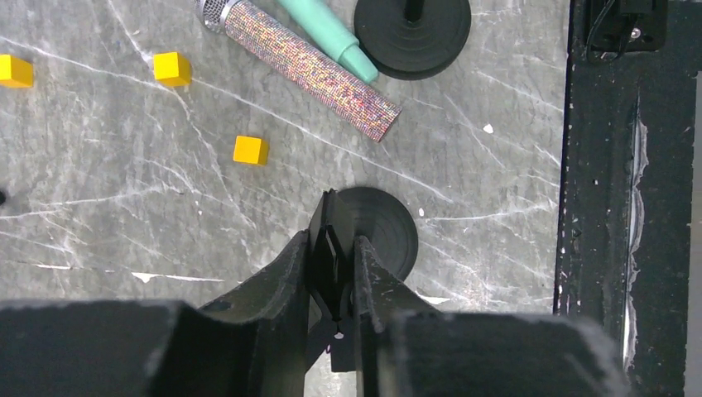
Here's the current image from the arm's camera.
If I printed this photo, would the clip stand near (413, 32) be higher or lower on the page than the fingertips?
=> Higher.
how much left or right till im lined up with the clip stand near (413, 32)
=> Right: 0.065 meters.
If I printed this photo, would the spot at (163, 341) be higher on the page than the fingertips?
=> No.
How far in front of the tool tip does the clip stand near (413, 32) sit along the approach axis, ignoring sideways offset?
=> 0.264 meters.
